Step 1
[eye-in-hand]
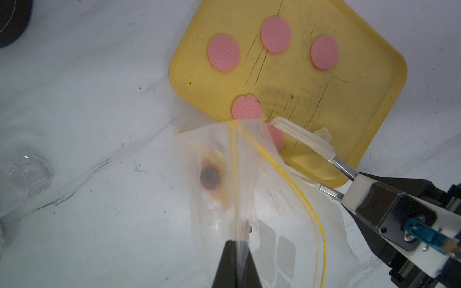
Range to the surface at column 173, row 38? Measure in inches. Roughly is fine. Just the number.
9
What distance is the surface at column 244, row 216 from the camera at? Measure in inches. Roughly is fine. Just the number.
4
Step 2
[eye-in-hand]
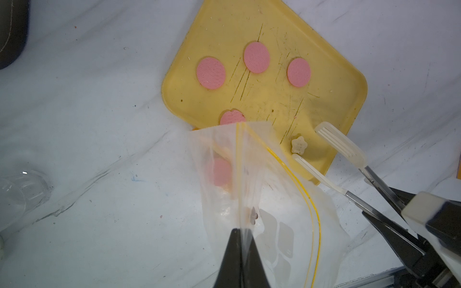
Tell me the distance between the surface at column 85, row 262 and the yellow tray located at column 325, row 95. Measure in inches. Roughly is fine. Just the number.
18
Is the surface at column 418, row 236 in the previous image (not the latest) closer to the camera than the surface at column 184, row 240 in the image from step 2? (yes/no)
yes
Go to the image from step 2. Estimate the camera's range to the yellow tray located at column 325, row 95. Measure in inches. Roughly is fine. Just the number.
11
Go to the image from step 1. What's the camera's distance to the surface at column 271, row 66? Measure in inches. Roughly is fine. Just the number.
10
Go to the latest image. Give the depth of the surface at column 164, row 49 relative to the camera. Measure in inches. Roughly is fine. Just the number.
9
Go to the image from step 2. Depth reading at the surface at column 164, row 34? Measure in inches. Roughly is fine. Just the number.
9
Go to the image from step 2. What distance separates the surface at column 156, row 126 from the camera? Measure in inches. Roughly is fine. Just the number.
9
